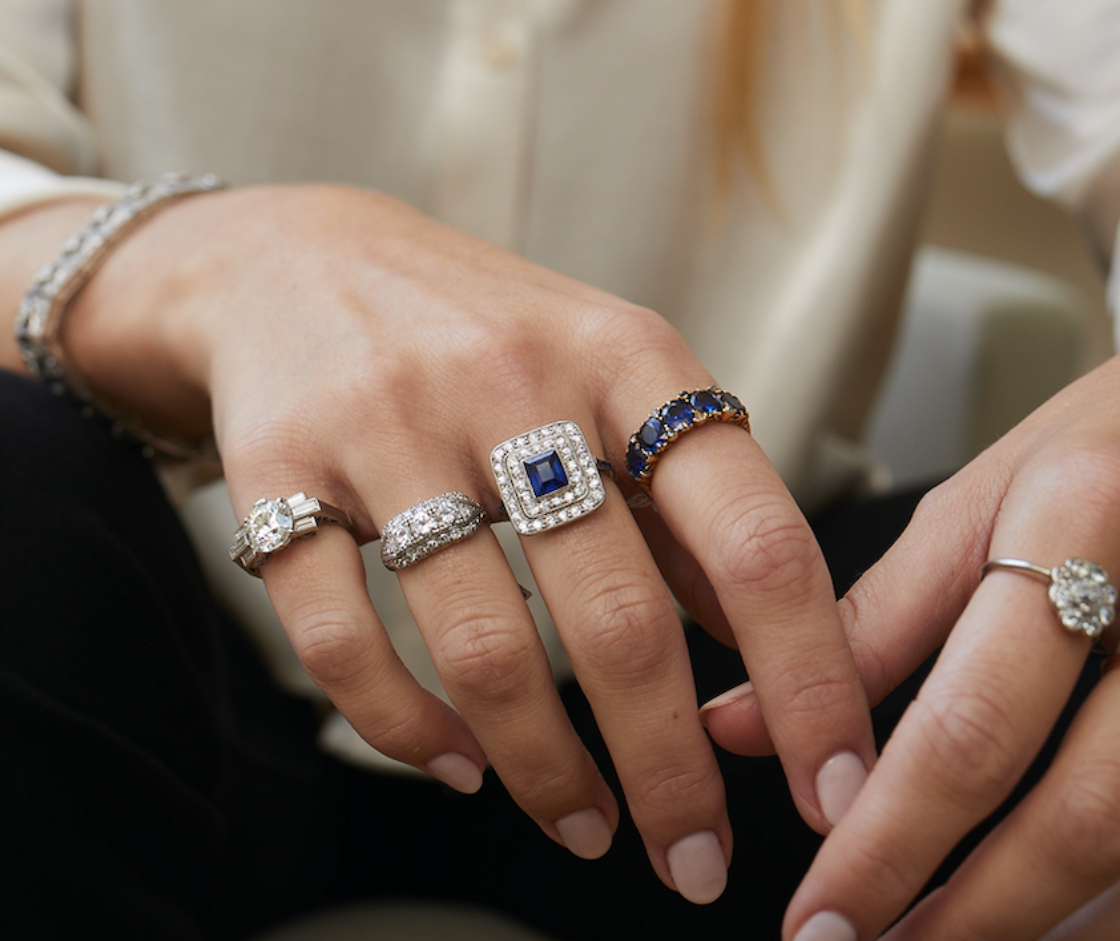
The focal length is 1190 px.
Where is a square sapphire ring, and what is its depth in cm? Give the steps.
Position in the image: (547, 478)
Edges: (502, 497), (604, 462)
Size in the image = √((604 − 502)² + (497 − 462)²) = 108 px
Physical size ≈ 1.7 cm
Distance = focal length × physical size ÷ size in the image = 1190 × 1.7 ÷ 108 = 18.7 cm
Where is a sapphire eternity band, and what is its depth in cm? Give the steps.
Position in the image: (677, 426)
Edges: (627, 462), (729, 393)
Size in the image = √((729 − 627)² + (462 − 393)²) = 123 px
Physical size ≈ 1.9 cm
Distance = focal length × physical size ÷ size in the image = 1190 × 1.9 ÷ 123 = 18.4 cm
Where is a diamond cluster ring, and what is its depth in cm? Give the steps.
Position in the image: (1072, 592)
Edges: (990, 559), (1115, 616)
Size in the image = √((1115 − 990)² + (616 − 559)²) = 137 px
Physical size ≈ 2.0 cm
Distance = focal length × physical size ÷ size in the image = 1190 × 2.0 ÷ 137 = 17.4 cm
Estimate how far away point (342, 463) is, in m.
0.195
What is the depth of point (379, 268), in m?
0.218
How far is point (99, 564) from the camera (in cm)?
22.4
